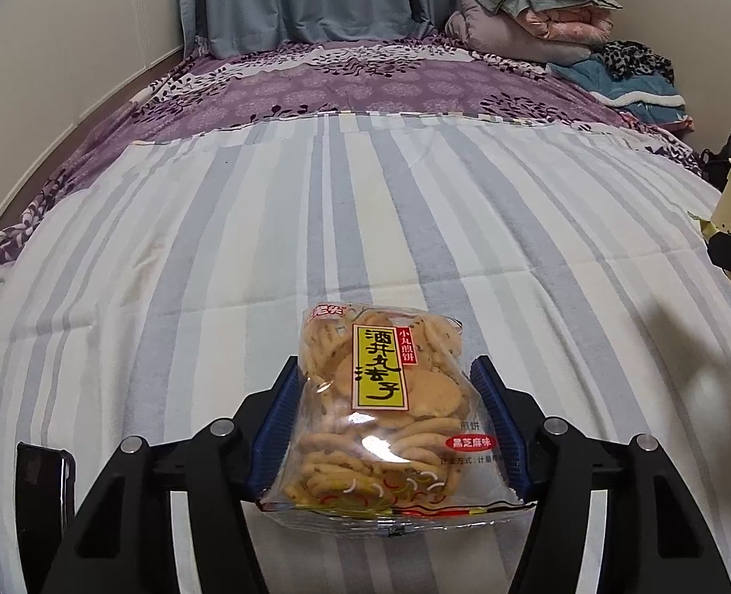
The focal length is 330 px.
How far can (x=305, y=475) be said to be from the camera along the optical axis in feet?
0.249

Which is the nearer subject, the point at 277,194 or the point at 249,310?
the point at 249,310

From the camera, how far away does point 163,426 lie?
0.151 metres

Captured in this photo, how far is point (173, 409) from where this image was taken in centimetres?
15.7

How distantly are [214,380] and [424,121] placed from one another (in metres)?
0.545

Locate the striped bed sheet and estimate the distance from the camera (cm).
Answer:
(229, 277), 21.6 cm

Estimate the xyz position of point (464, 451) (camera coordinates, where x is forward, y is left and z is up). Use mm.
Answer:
(79, -26, -42)

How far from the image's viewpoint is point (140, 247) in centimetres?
24.4

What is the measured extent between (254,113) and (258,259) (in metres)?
0.533

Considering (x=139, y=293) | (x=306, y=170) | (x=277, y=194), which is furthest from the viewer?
(x=306, y=170)

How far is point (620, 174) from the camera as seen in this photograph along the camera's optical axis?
31.1 centimetres

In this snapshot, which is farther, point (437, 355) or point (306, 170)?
point (306, 170)

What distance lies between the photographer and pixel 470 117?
0.560m

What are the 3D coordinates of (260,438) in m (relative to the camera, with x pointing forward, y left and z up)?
(0.077, 0.028, -0.037)

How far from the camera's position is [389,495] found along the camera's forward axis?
0.236 feet

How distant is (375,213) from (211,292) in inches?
5.41

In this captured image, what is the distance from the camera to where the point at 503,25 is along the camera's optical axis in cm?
85.9

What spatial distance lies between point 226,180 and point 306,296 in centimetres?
19.1
